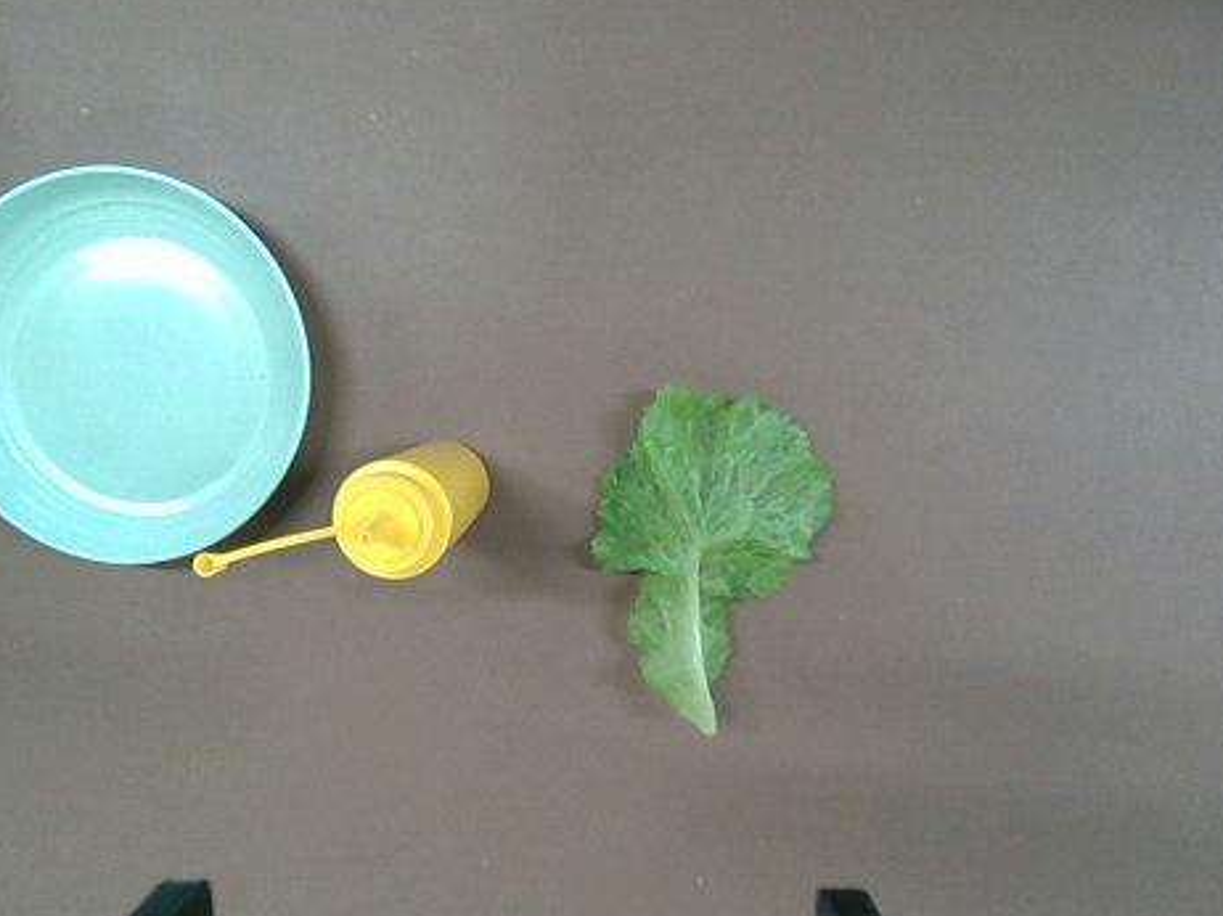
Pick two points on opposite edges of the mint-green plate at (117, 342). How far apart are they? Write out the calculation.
Physical span ≈ 19.8 cm
Edge pixels: (116, 168), (116, 562)
Apparent span = 562 - 168 = 394 px
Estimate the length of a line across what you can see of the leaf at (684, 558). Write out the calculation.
Physical span ≈ 14.0 cm
Edge pixels: (635, 648), (767, 409)
Apparent span = √((767 - 635)² + (648 - 409)²) = 273 px
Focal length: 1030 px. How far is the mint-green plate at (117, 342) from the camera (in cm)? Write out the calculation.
Distance = focal length × physical span / apparent span = 1030 × 19.8 / 394 = 51.8 cm
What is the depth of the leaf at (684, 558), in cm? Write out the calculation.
Distance = focal length × physical span / apparent span = 1030 × 14.0 / 273 = 52.8 cm
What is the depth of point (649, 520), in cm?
52.7
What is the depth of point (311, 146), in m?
0.518
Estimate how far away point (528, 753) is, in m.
0.564
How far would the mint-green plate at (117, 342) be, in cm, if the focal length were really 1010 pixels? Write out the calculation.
Distance = focal length × physical span / apparent span = 1010 × 19.8 / 394 = 50.8 cm
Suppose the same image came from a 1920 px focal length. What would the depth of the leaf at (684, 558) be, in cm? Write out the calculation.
Distance = focal length × physical span / apparent span = 1920 × 14.0 / 273 = 98.5 cm
